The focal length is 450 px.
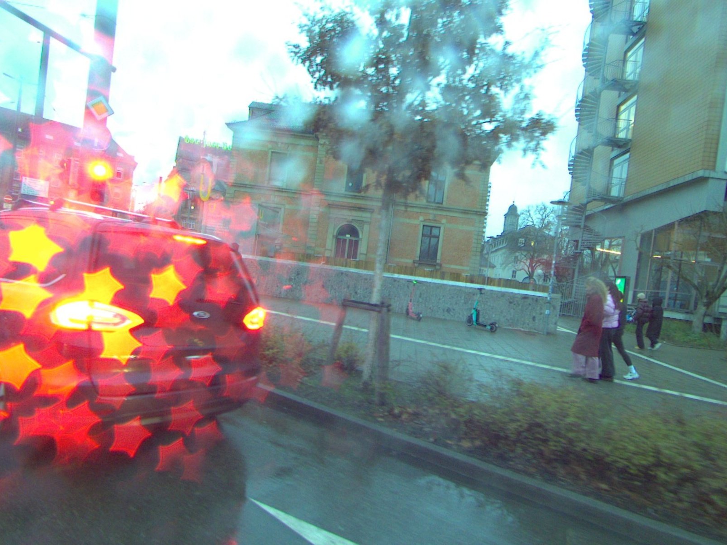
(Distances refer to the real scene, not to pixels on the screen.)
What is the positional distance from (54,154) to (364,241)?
24.4 m

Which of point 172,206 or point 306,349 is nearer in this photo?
point 306,349

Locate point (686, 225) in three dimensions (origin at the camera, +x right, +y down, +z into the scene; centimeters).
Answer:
(1441, -203, 1954)

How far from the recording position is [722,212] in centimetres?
1899

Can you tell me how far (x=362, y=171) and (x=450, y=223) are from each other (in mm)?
28713

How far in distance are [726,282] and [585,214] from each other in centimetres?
1117

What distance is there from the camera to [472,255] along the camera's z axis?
33.4 meters

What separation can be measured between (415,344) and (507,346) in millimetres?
2731

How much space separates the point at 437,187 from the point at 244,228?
69.7ft

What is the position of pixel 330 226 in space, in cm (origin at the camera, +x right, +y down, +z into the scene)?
(-245, -330, 3365)

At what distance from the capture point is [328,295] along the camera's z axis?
16.6 meters

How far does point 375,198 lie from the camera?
3317 cm

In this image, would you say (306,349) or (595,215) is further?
(595,215)

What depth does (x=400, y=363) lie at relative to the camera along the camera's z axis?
7560 mm

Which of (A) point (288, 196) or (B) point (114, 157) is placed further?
(A) point (288, 196)

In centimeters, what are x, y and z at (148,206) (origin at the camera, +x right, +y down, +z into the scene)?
(-511, -150, 1091)

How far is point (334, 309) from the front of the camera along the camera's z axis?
49.1ft

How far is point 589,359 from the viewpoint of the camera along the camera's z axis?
24.9ft

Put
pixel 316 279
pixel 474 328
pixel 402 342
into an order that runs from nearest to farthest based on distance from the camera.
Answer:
pixel 402 342, pixel 474 328, pixel 316 279

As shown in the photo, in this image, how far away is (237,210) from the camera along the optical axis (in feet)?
85.1

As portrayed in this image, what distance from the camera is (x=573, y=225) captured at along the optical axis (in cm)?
3084

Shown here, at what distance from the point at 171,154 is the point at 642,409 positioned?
10.8 m

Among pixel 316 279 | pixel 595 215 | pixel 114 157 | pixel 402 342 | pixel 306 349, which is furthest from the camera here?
pixel 595 215
